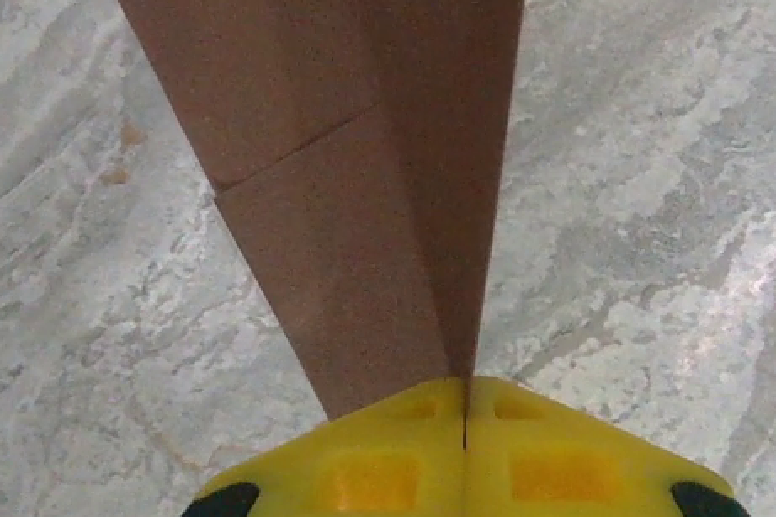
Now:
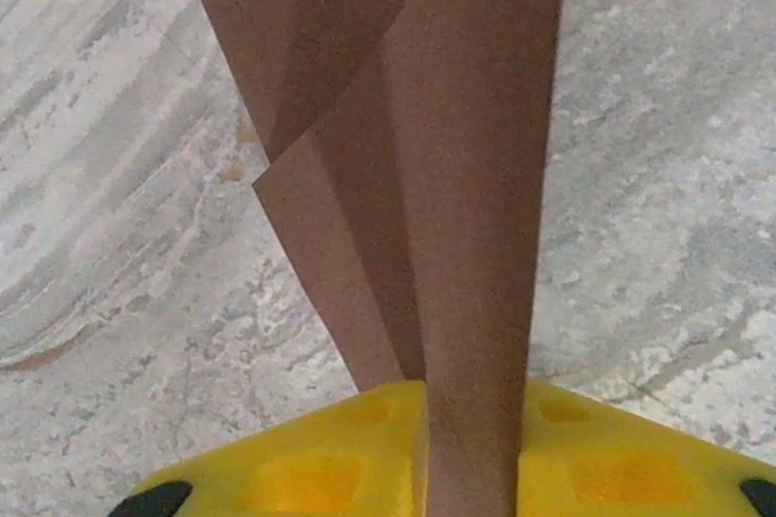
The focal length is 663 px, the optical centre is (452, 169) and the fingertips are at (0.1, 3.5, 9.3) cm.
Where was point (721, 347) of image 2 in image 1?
[585, 336]
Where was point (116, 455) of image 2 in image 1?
out of view
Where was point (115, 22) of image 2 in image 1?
out of view
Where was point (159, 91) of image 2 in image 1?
[37, 91]
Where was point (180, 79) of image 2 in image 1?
[62, 80]
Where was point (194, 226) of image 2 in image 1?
[73, 230]
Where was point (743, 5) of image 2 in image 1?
[604, 28]
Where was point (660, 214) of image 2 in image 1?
[532, 215]
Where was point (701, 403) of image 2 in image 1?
[568, 388]
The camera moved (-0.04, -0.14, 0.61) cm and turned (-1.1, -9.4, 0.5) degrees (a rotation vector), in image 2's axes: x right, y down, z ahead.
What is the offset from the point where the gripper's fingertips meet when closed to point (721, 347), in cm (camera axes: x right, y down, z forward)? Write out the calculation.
Same point in image 1: (585, 336)
Lens distortion: small, but there's too little parallax to triangulate reliably
Estimated depth ~ 9.7 cm
Right of the camera = (x - centre x) * depth / focal length = (721 - 452) * 9.7 / 663 = 3.9 cm
Down from the camera = (y - centre y) * depth / focal length = (347 - 169) * 9.7 / 663 = 2.6 cm
From the fingertips = (right, down, depth) - fingertips = (3.9, 2.6, 9.7) - (0.1, 3.5, 9.3) = (3.8, -0.9, 0.4) cm
Would closing now pinch that exact spot? maybe
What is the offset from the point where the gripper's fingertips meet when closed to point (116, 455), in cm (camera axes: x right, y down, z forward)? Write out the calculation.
Same point in image 1: out of view, so can't triangulate
Estimated depth ~ 12.5 cm
Right of the camera = (x - centre x) * depth / focal length = (116 - 452) * 12.5 / 663 = -6.3 cm
Down from the camera = (y - centre y) * depth / focal length = (455 - 169) * 12.5 / 663 = 5.4 cm
From the fingertips = (right, down, depth) - fingertips = (-6.3, 5.4, 12.5) - (0.1, 3.5, 9.3) = (-6.4, 1.9, 3.2) cm
Would closing now pinch that exact spot? no
